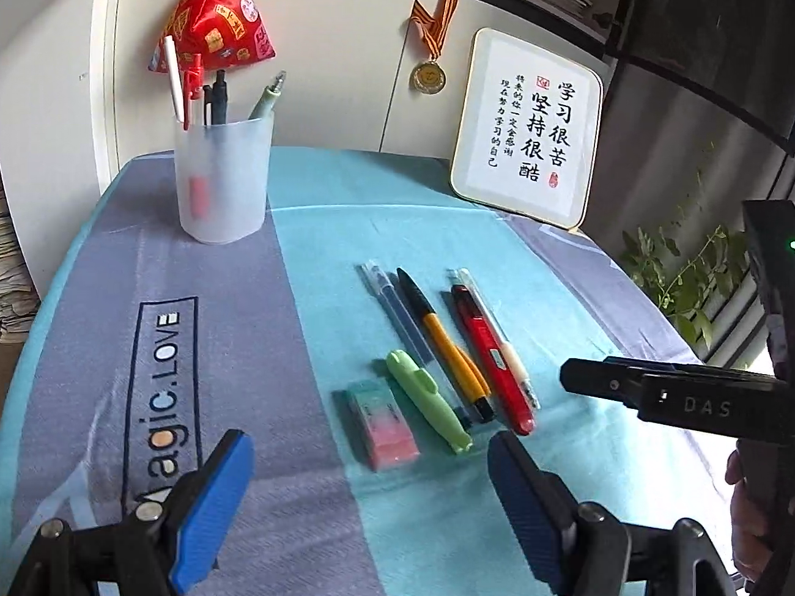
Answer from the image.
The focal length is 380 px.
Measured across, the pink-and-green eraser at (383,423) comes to 2.1 cm.
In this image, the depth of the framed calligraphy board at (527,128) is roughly 38.4 cm.
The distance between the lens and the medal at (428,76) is 57.3 cm.
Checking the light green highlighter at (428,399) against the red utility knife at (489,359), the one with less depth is the light green highlighter.
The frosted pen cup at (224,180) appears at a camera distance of 23.1 cm.
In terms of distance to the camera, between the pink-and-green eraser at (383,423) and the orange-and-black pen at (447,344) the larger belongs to the orange-and-black pen.
